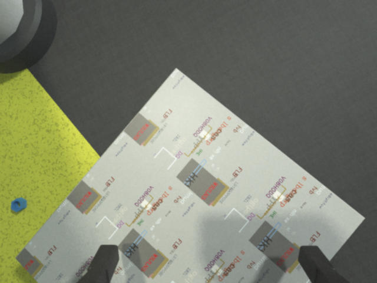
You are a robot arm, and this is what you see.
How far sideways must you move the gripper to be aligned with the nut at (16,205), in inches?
Left 6 in
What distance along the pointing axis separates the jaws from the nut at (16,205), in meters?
0.06 m
